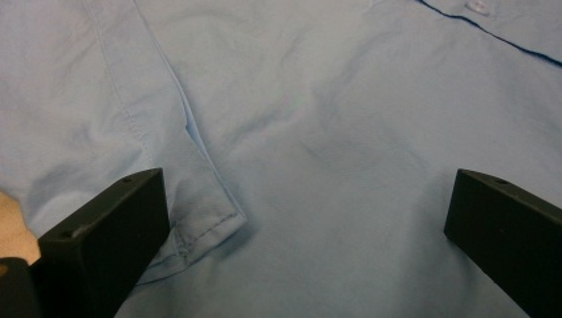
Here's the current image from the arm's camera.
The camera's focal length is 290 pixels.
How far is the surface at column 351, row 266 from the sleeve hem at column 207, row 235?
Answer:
48mm
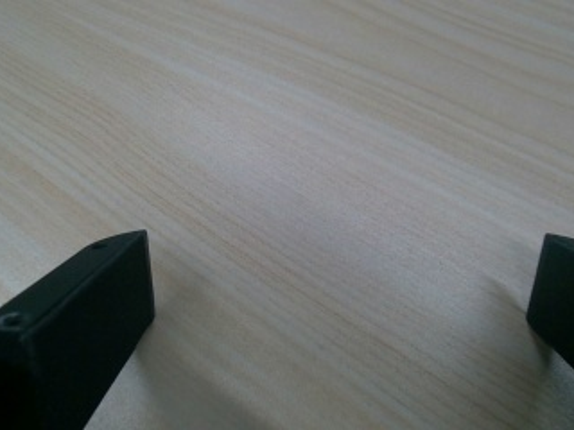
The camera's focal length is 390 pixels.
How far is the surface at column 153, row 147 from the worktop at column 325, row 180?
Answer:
52mm
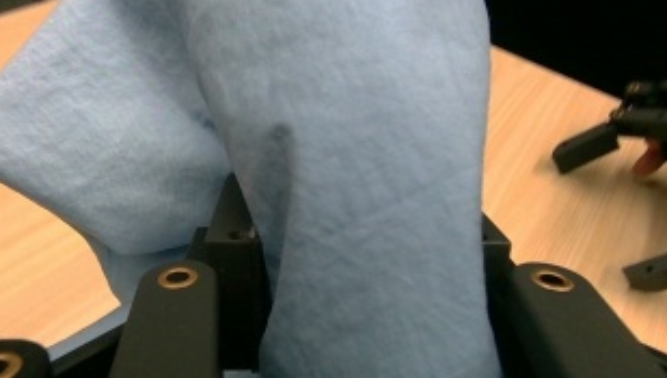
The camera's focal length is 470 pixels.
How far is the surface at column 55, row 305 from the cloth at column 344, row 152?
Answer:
205mm
